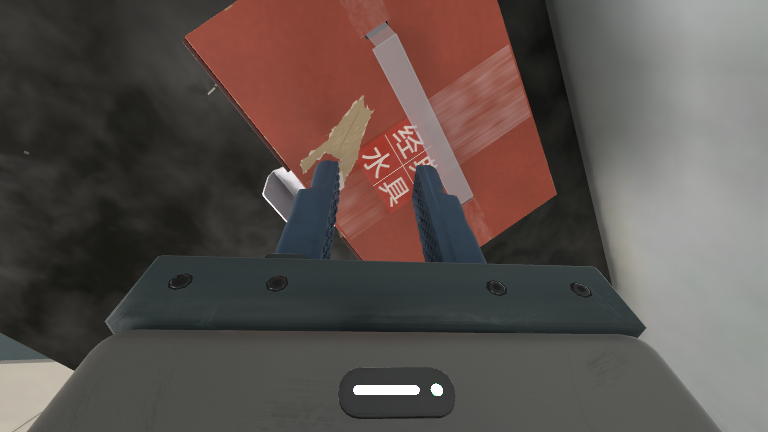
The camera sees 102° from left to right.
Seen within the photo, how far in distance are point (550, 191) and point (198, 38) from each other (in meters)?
0.241

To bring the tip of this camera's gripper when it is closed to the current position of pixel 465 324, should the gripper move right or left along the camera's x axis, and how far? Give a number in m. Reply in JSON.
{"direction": "right", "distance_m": 0.021}

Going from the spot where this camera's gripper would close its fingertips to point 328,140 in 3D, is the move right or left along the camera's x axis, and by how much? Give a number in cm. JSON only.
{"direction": "left", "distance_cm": 2.8}

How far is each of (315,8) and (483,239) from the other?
18.3cm

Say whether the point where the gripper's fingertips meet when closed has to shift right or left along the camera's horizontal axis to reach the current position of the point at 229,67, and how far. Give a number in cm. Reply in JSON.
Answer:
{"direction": "left", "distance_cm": 7.1}

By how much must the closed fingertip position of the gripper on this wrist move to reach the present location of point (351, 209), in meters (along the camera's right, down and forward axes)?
(-0.017, 0.014, 0.037)

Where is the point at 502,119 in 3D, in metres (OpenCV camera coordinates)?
(0.077, -0.063, 0.204)

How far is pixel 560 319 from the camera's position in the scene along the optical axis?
0.067m

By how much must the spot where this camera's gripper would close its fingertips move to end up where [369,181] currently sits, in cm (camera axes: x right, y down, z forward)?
(-0.5, -0.3, 3.3)

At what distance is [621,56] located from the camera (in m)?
0.282

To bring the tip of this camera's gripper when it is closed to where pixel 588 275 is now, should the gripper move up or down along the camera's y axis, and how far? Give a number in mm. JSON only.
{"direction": "down", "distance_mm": 34}

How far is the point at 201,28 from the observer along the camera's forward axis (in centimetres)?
14.4

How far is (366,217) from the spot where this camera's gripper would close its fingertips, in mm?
47

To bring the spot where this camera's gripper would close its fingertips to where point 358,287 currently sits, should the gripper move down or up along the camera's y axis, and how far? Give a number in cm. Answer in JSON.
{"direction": "down", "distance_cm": 3.5}

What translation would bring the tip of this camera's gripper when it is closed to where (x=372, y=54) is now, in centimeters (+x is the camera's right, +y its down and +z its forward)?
(-0.2, -6.8, 0.5)

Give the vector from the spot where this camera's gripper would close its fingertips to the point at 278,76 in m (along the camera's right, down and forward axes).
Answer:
(-0.050, -0.052, -0.003)

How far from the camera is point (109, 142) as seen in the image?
0.254 meters

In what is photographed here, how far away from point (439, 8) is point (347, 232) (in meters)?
0.138

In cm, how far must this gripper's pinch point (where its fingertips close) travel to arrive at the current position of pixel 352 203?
4.0

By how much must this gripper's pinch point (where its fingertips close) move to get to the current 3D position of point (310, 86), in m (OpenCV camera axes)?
(-0.035, -0.050, 0.003)
